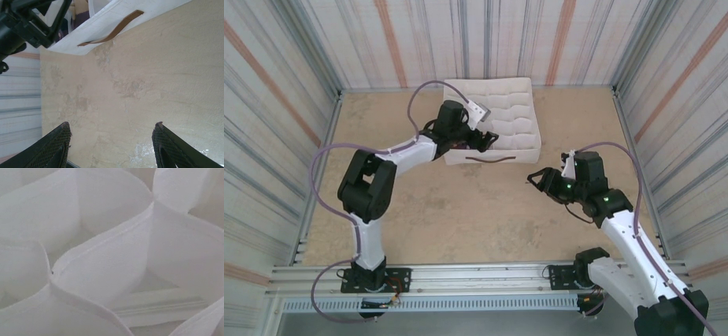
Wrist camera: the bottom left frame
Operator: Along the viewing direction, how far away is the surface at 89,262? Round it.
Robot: 18 cm.
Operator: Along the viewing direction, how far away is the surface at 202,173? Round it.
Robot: 24 cm.
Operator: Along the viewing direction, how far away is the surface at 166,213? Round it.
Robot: 19 cm.
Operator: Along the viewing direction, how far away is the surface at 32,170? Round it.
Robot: 24 cm.
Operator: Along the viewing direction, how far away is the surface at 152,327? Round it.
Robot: 23 cm.
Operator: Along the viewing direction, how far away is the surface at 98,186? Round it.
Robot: 22 cm.
